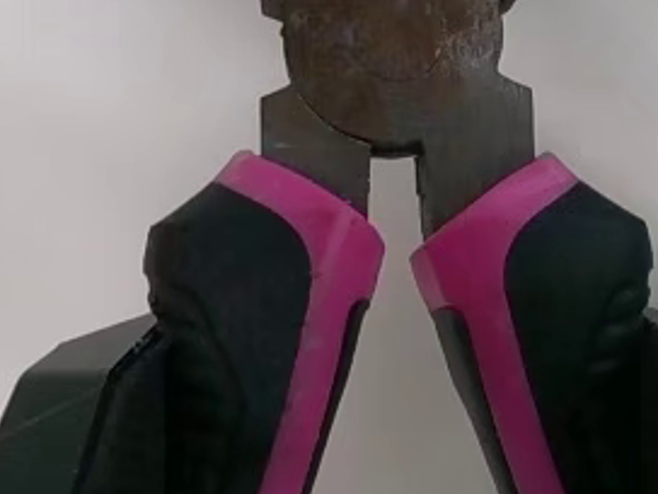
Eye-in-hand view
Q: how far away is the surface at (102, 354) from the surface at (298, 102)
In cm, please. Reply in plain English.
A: A straight line from the surface at (298, 102) to the surface at (102, 354) would be 3.2 centimetres long.
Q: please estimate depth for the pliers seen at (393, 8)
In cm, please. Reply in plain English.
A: Seen from the camera, the pliers seen at (393, 8) lies at a depth of 9.5 centimetres.
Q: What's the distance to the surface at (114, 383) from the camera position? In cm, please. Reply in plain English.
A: From where the picture was taken, the surface at (114, 383) is about 7.7 centimetres away.
